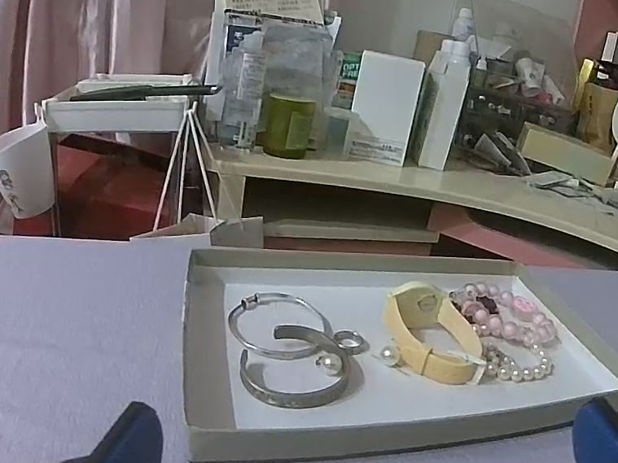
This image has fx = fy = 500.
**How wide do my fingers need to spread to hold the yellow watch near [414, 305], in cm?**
That'd be about 7.4 cm.

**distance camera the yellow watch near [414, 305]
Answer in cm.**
35.5 cm or so.

